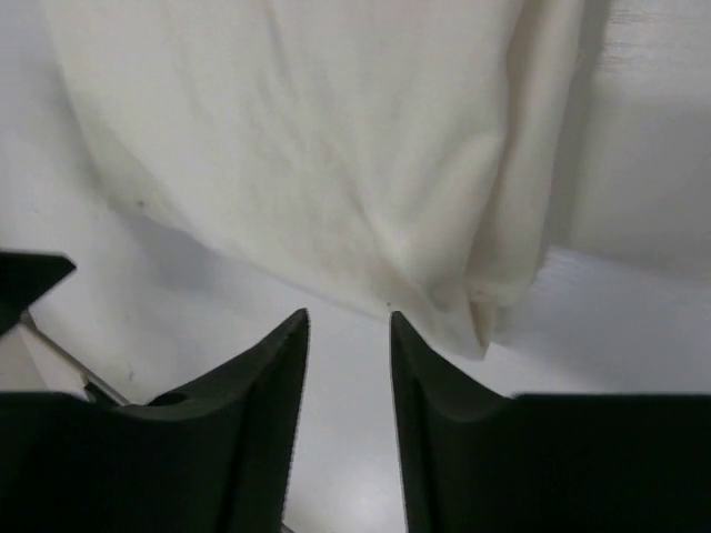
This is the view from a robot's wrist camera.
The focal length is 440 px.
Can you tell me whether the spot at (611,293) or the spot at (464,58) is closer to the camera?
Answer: the spot at (464,58)
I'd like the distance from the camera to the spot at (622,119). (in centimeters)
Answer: roughly 12.6 centimetres
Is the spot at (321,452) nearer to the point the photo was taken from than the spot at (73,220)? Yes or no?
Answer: yes
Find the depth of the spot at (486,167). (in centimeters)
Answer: roughly 12.6 centimetres
